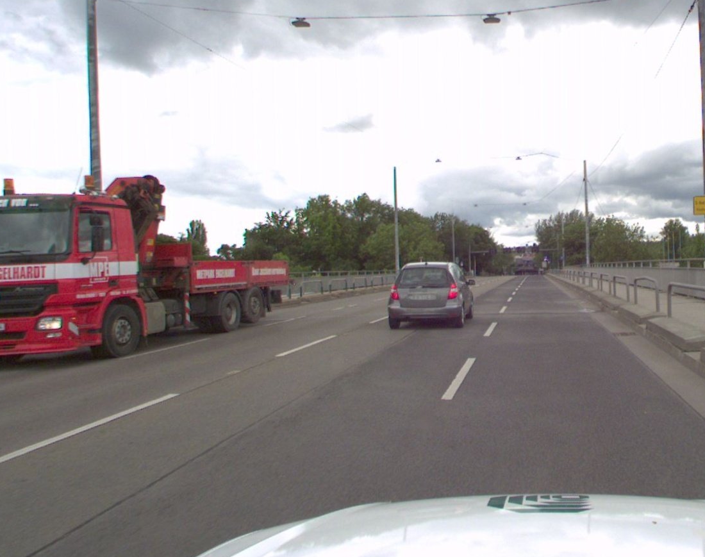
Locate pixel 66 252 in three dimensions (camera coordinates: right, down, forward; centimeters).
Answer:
(-444, -45, 1204)

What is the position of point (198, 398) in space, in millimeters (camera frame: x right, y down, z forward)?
(-1573, 1317, 7769)

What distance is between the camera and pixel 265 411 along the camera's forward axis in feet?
22.6

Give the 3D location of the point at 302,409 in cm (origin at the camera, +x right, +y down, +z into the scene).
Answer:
(-43, 132, 684)

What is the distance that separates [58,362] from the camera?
12.8m

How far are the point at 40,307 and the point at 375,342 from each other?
5370 millimetres

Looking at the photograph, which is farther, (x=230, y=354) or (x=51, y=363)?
(x=51, y=363)

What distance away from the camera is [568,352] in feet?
31.8

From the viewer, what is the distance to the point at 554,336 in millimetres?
11714

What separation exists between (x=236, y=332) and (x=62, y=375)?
541cm

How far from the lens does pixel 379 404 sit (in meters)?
6.87

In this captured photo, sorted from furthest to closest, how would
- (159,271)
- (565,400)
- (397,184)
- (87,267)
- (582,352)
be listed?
(397,184) → (159,271) → (87,267) → (582,352) → (565,400)

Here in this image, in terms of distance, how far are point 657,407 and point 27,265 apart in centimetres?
1031

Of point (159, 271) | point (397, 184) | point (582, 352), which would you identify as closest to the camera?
point (582, 352)

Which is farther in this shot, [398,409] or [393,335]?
[393,335]

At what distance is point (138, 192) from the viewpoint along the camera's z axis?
1426cm

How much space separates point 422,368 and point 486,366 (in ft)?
3.02

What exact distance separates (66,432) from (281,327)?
10.3 m

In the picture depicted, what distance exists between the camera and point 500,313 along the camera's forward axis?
59.2 ft

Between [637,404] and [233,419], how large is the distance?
4.01m

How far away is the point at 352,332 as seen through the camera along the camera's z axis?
14.0 m

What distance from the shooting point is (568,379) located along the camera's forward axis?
293 inches
